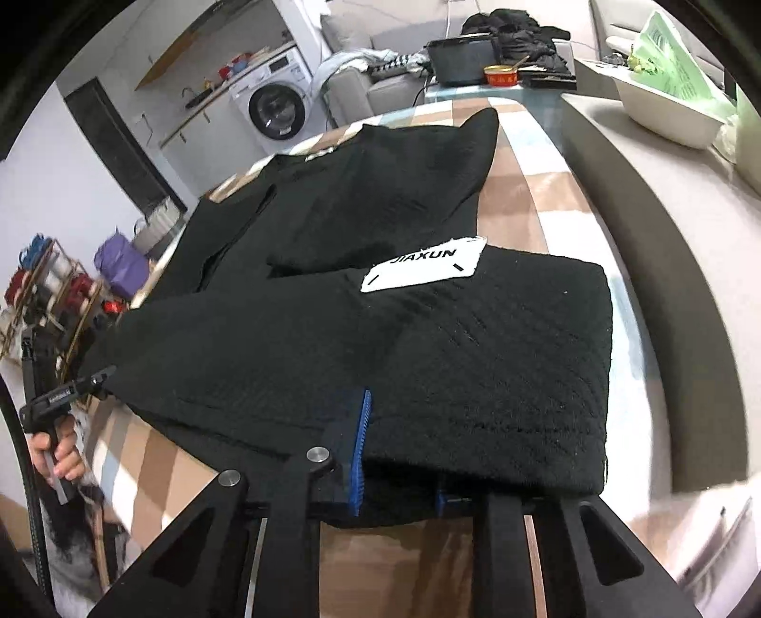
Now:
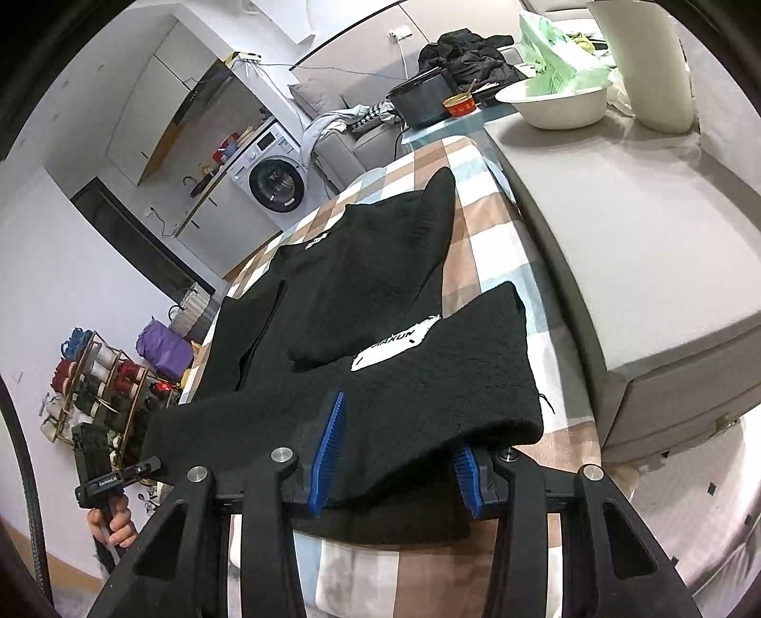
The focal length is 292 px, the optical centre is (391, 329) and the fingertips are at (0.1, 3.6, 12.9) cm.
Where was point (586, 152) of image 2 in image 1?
[695, 172]
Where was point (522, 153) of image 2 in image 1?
[619, 137]
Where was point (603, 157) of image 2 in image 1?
[717, 189]
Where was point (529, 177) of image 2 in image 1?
[637, 159]
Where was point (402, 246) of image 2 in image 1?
[430, 167]
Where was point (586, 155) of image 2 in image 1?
[696, 176]
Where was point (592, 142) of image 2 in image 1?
[700, 167]
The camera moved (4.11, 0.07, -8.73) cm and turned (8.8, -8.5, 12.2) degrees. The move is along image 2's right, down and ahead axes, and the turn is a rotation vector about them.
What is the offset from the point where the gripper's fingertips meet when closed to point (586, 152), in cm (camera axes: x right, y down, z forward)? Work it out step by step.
Same point in image 1: (695, 172)
Lens distortion: too large to triangulate
Estimated depth ≈ 16.7 cm
Right of the camera ≈ 16.1 cm
Down from the camera ≈ -14.7 cm
From the fingertips = (right, down, depth) - fingertips = (16.1, -14.7, 16.7) - (0.1, 3.6, 12.9) = (16.0, -18.3, 3.8) cm
Would the fingertips close on that exact spot? no
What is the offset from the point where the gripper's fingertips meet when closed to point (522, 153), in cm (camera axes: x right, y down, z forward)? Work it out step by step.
Same point in image 1: (619, 137)
Lens distortion: too large to triangulate
Estimated depth ≈ 21.5 cm
Right of the camera ≈ 12.2 cm
Down from the camera ≈ -16.4 cm
From the fingertips = (right, down, depth) - fingertips = (12.2, -16.4, 21.5) - (0.1, 3.6, 12.9) = (12.1, -20.0, 8.6) cm
Would the fingertips close on that exact spot? no
